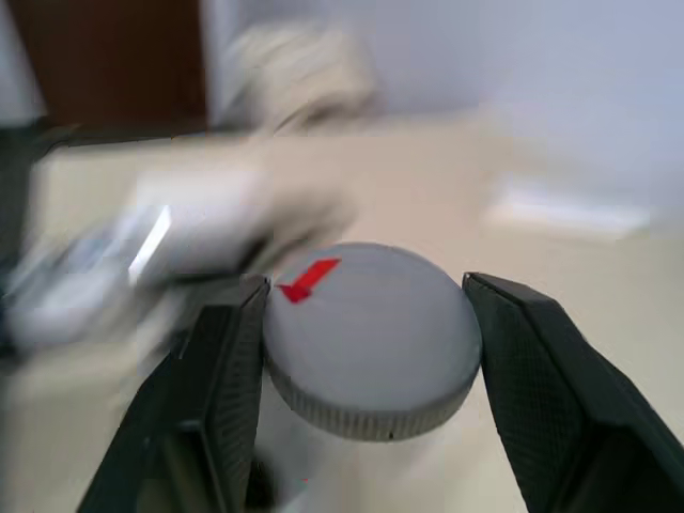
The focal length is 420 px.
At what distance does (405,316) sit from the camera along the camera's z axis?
9.4cm

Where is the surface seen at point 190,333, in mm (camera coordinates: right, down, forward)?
(-24, 13, 70)

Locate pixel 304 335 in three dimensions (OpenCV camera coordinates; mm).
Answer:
(-7, 17, 90)

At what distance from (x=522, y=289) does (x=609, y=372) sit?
27 millimetres

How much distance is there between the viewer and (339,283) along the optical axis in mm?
102

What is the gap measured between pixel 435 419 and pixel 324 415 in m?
0.022

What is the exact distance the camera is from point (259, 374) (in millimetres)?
90

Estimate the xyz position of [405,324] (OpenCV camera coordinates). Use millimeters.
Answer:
(15, 16, 92)

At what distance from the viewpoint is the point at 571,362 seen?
62 millimetres

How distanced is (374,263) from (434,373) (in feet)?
0.110

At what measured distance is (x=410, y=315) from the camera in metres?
0.094

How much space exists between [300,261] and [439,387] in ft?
0.154

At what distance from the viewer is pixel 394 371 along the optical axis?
83mm

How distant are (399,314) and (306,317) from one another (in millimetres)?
21

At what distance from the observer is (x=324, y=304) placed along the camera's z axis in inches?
3.80

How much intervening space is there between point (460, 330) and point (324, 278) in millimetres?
34

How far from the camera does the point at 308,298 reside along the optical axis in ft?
0.321

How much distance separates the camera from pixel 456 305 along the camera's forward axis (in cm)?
9.7
